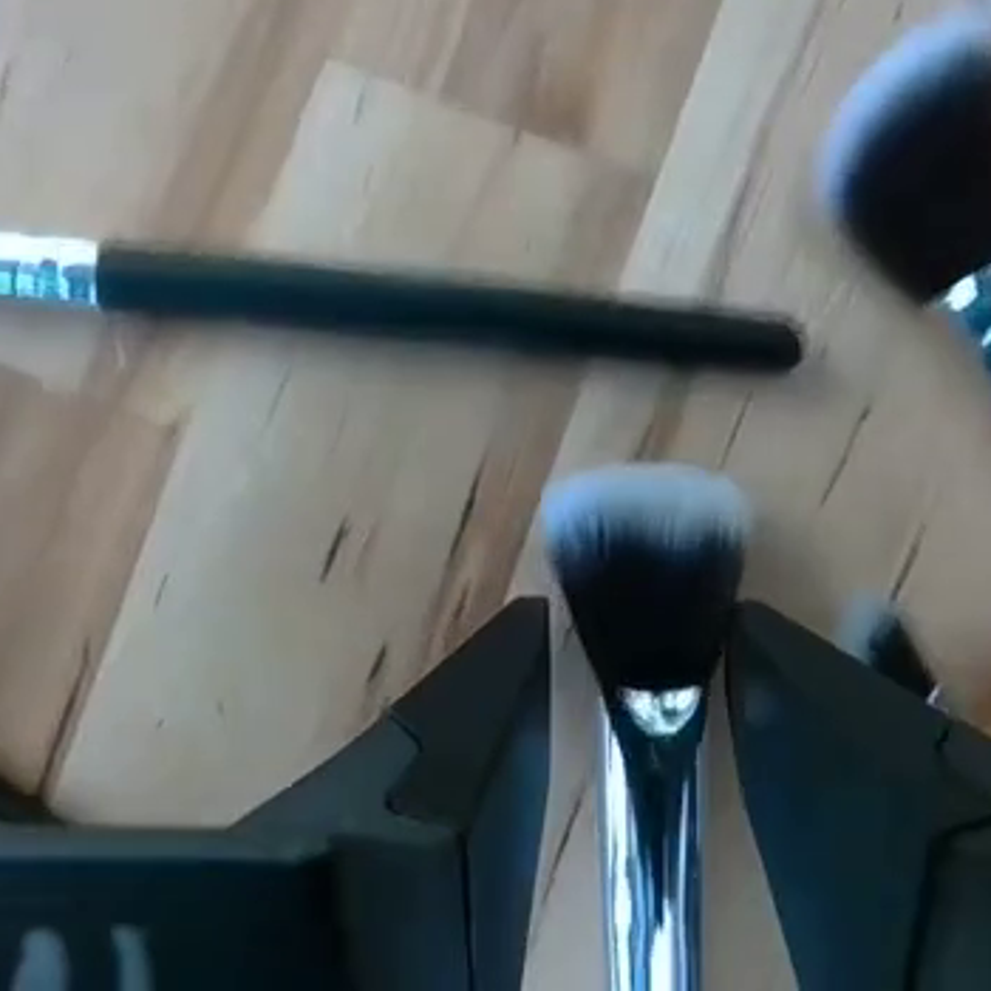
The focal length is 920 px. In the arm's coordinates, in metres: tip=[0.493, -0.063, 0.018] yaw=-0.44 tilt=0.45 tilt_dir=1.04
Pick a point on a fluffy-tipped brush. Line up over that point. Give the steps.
Fluffy-tipped brush: at (646, 584)
Going straight down, the gripper lands at: (655, 651)
Gap right in the picture ≈ -0.004 m
Gap up in the picture ≈ 0.008 m
Picture right, in the arm's axes = (cos(yaw), sin(yaw)) = (cos(-0.44), sin(-0.44)) = (0.905, -0.426)
Picture up, in the arm's axes = (-sin(yaw), cos(yaw)) = (0.426, 0.905)
Move = gap right · picture right + gap up · picture up = -0.004 · (0.905, -0.426) + 0.008 · (0.426, 0.905) = (0.000, 0.009) m
New position = tip + move = (0.493, -0.063) + (0.000, 0.009) = (0.493, -0.054) m
Length of the move = √(0.000² + 0.009²) = 0.009 m
Lined up before moving (within 0.02 m)? 0.009 < 0.02, so yes
